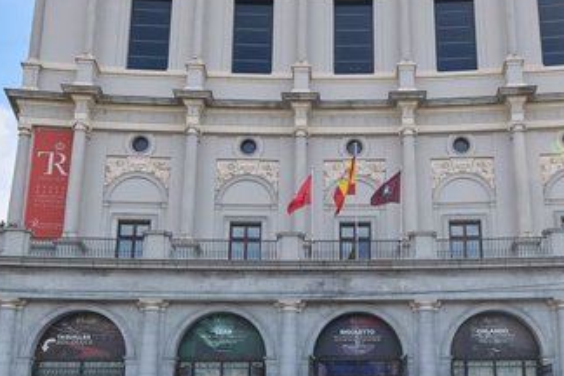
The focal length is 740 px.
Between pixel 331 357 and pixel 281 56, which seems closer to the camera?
pixel 331 357

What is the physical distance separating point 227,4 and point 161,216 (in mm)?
9855

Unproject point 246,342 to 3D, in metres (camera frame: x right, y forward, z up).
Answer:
(-1.16, 24.63, -5.15)

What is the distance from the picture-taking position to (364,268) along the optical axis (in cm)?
2430

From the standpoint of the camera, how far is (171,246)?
25.8 meters

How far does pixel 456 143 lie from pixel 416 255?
256 inches

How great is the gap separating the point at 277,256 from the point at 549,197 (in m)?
10.8

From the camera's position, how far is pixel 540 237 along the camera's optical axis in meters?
25.6

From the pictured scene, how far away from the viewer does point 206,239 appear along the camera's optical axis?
28.0m

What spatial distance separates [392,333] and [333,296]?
2380 mm

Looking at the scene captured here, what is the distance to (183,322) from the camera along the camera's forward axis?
24613 mm

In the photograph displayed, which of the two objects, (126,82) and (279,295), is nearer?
(279,295)

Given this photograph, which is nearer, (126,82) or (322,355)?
(322,355)

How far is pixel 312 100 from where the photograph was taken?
2918 cm

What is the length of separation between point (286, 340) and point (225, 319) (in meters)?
2.32

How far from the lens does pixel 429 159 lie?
28.8 meters

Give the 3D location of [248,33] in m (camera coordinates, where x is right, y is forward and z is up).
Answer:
(-1.40, 32.21, 6.62)

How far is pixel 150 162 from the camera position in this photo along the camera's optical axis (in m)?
29.6

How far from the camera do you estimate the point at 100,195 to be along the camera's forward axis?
1147 inches

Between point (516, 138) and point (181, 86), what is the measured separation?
535 inches

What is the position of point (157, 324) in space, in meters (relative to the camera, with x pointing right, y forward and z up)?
(-4.02, 24.36, -4.47)
